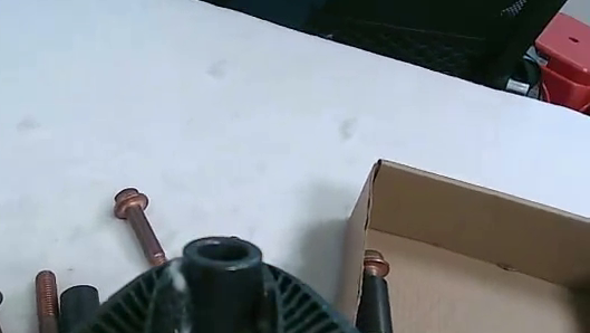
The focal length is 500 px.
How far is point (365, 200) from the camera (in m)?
0.27
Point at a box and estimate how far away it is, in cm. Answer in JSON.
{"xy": [456, 211], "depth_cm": 28.3}
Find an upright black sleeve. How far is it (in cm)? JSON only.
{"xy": [220, 317], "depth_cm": 11.5}
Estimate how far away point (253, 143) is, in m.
0.35
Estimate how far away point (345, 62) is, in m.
0.44
